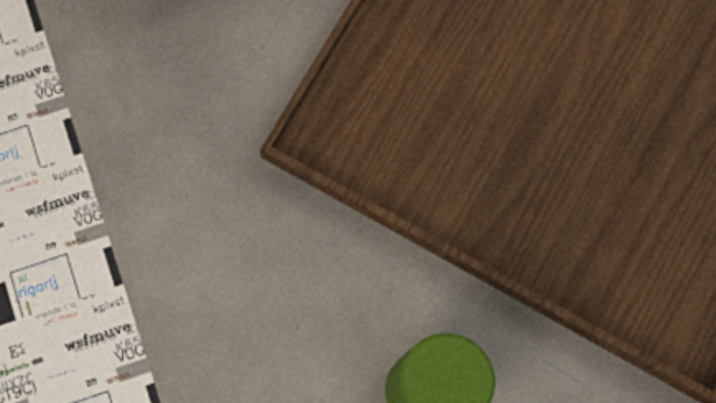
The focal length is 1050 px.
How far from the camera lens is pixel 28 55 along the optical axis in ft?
1.53

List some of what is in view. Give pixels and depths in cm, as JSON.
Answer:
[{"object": "cylinder", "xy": [440, 384], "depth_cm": 38.1}]

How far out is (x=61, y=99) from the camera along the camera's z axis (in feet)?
1.52

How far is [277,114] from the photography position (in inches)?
18.45

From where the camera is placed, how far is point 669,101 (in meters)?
0.48

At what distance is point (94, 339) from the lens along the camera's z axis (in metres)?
0.44
